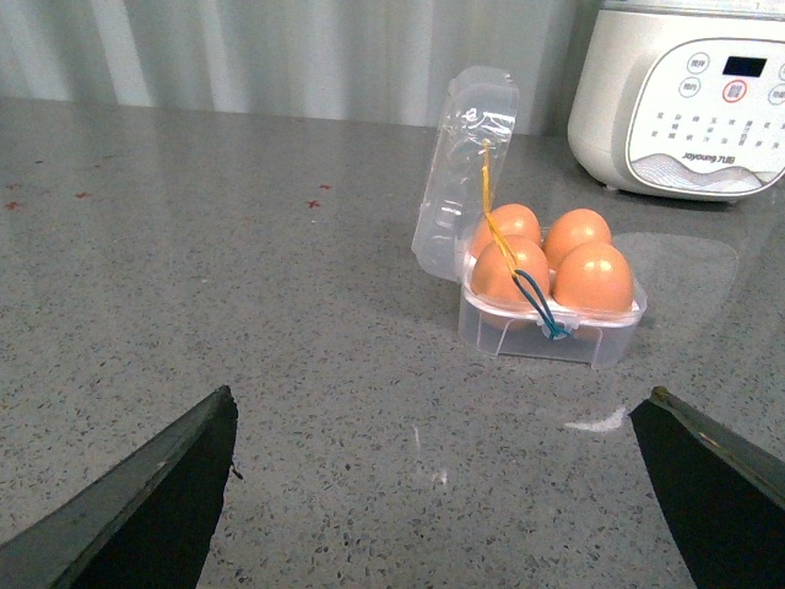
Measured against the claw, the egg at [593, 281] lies right.
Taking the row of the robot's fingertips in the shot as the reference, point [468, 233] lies above it.
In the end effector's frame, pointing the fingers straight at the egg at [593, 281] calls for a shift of 9.3 centimetres to the right and 4.5 centimetres down.
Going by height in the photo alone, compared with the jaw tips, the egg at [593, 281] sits higher.
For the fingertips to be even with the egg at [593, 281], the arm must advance 14.2 centimetres.
